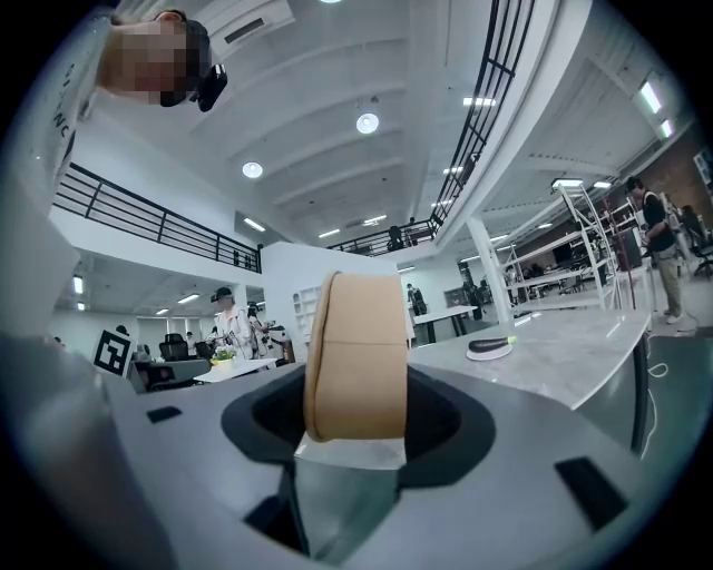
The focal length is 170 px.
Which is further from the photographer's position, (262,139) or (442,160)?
(442,160)

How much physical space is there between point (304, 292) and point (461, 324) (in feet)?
11.813

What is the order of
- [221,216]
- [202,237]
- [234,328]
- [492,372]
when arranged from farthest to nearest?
[221,216] → [202,237] → [234,328] → [492,372]

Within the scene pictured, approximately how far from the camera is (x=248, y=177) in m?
4.622

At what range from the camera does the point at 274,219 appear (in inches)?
236.96

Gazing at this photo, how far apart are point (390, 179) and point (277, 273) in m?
5.582

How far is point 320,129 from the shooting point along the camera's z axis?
12.442 feet

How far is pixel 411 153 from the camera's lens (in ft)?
15.298

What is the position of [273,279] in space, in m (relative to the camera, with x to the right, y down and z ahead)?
(-2.350, -0.050, 4.541)

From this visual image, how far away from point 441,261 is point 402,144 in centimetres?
439.9

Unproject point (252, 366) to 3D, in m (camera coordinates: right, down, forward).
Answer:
(-0.746, 0.617, 1.030)

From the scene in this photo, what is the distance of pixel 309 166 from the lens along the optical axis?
4987mm

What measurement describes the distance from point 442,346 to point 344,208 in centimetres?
768.0

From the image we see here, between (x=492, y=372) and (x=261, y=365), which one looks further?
(x=261, y=365)

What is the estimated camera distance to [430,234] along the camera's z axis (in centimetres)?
555.1

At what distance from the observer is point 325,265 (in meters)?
4.330

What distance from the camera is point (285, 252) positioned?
15.119 ft
